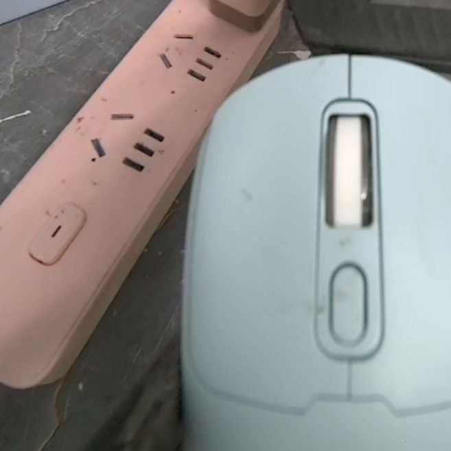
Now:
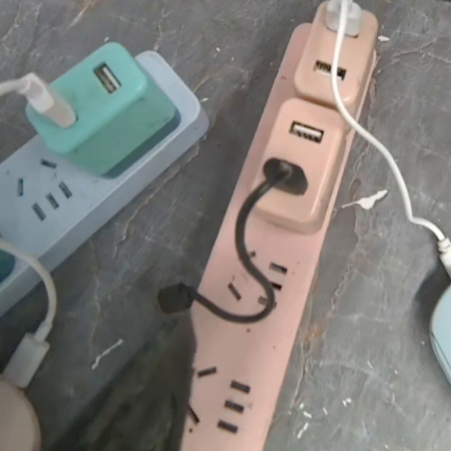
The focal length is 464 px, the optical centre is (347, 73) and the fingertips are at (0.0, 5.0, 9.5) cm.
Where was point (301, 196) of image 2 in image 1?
out of view
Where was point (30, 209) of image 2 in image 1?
out of view
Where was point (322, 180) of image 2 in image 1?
out of view
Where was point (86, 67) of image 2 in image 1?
out of view
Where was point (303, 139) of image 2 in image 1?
out of view
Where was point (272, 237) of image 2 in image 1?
[212, 25]
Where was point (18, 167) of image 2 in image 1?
out of view
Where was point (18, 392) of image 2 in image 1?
out of view
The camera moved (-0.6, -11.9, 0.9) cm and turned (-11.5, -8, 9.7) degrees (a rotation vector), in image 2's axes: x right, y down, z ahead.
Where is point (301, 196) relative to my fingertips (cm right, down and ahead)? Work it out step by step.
Same point in image 1: out of view, so can't triangulate
Depth by eye ≈ 16.3 cm
Right of the camera ≈ -1.6 cm
Down from the camera ≈ 4.0 cm
From the fingertips = (right, down, depth) - fingertips = (-1.6, 4.0, 16.3) - (0.0, 5.0, 9.5) = (-1.6, -1.0, 6.8) cm
Would the fingertips close on that exact spot? no
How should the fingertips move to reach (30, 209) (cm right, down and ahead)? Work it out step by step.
Same point in image 1: out of view, so can't triangulate
Depth by eye ≈ 20.0 cm
Right of the camera ≈ -13.7 cm
Down from the camera ≈ 5.5 cm
From the fingertips = (right, down, depth) - fingertips = (-13.7, 5.5, 20.0) - (0.0, 5.0, 9.5) = (-13.7, 0.5, 10.5) cm
Would the fingertips close on that exact spot? no
